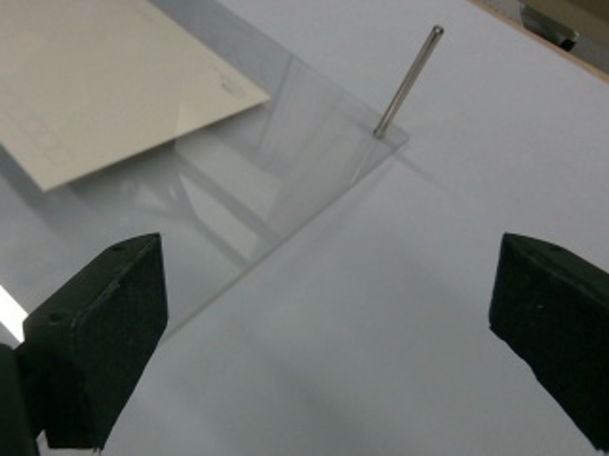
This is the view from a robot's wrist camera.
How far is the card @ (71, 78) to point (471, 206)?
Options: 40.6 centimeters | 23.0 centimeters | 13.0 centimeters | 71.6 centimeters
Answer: 23.0 centimeters
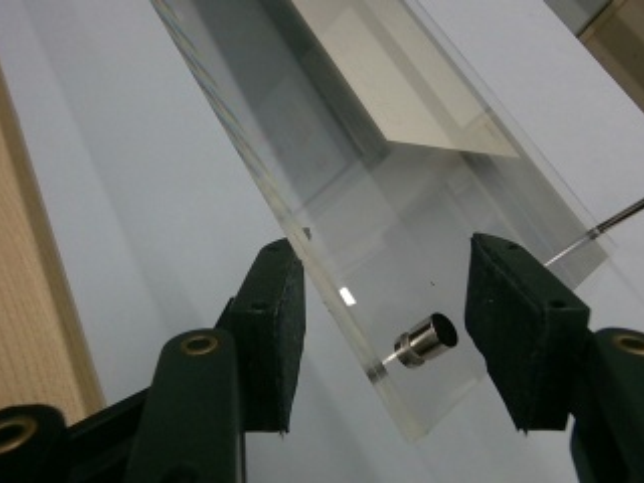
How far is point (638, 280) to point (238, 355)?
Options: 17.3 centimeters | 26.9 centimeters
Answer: 26.9 centimeters
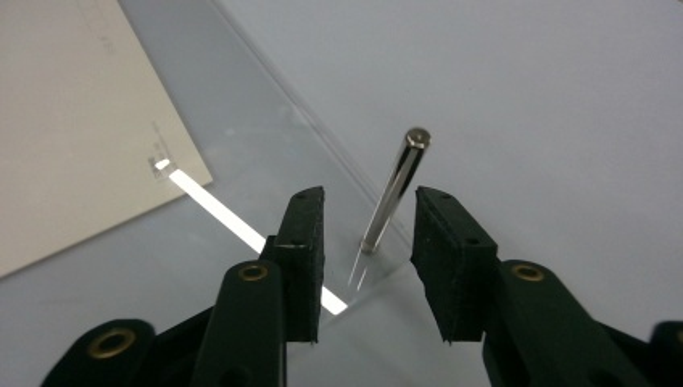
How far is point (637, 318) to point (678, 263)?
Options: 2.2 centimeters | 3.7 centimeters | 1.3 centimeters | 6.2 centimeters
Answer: 3.7 centimeters
